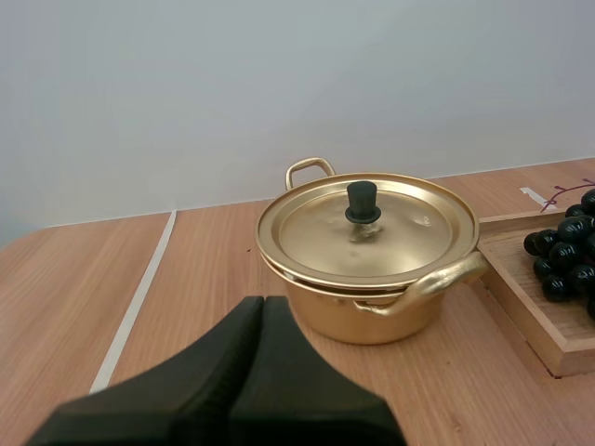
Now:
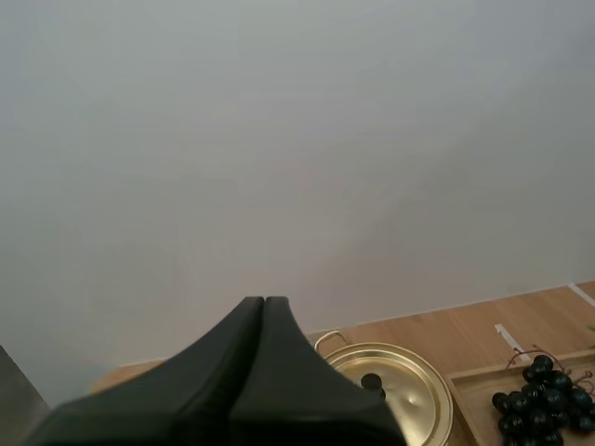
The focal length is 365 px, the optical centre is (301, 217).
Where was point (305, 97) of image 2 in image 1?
out of view
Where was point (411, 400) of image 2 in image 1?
[417, 220]
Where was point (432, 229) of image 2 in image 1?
[453, 51]
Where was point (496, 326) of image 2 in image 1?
[522, 189]
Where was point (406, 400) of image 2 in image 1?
[410, 220]
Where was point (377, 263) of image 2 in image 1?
[378, 99]
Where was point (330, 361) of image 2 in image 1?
[308, 189]
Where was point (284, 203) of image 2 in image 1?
out of view
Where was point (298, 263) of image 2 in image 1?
[275, 89]
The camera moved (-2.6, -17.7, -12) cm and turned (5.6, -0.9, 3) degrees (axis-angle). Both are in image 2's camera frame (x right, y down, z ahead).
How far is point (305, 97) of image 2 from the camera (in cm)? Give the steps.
In image 1: out of view, so can't triangulate
Estimated depth ≈ 43.8 cm
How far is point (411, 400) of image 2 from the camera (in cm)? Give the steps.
In image 1: (417, 220)
Lens distortion: small
With the camera's turn undone = (417, 220) rotated by (-5.6, 0.9, -3) degrees = (425, 250)
Shift in y = 250 - 400 = -150 px
Pixels from centre = 250 - 217 = 33 px
Depth = (focal length * move down - pixels from centre * move ahead) / shift = (365 * (-17.7) - 33 * (-12)) / (-150) = (-6460.5 - (-396)) / (-150) = -6064.5 / (-150) = 40.4 cm
